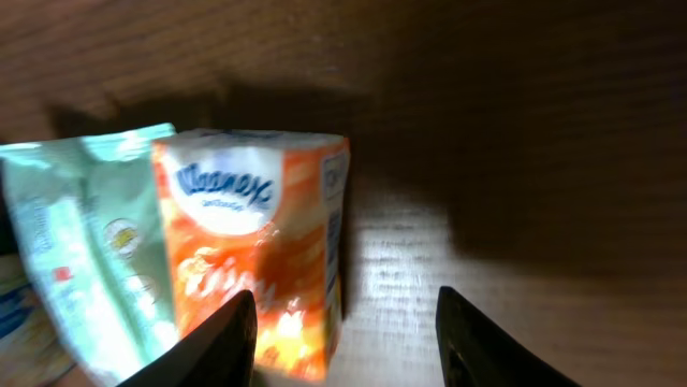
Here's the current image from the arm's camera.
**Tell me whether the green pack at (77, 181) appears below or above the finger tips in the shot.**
Above

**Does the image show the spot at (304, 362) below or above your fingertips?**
Below

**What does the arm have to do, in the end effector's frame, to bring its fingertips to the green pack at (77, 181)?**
Left by 3.5 in, up by 1.0 in, forward by 1.4 in

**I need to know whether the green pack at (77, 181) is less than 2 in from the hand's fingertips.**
No

